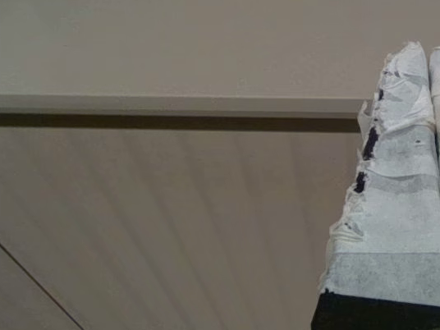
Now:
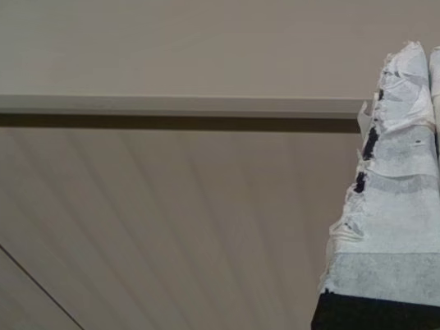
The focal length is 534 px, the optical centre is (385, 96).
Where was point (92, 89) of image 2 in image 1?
[94, 89]
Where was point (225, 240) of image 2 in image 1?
[225, 241]
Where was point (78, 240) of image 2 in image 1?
[79, 240]
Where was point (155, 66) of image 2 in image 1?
[156, 66]
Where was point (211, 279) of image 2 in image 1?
[211, 279]
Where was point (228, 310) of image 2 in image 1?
[228, 311]
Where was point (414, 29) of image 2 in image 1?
[414, 32]
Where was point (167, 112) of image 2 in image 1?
[169, 112]
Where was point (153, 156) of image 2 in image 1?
[154, 156]
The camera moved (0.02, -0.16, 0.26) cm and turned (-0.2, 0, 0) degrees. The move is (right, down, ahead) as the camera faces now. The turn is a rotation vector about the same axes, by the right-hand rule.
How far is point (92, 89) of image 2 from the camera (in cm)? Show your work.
In image 1: (94, 89)
Lens distortion: small
With the camera's turn undone = (94, 89) rotated by (0.2, 0, 0) degrees = (94, 87)
Disparity in x = 94 - 92 = 2 px, too small to triangulate
Depth ≈ 38.1 cm
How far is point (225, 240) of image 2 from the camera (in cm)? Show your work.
In image 1: (225, 241)
Lens distortion: small
With the camera's turn undone = (225, 241) rotated by (0.2, 0, 0) degrees = (225, 239)
Disparity in y = 239 - 240 = -1 px, too small to triangulate
Depth ≈ 50.3 cm
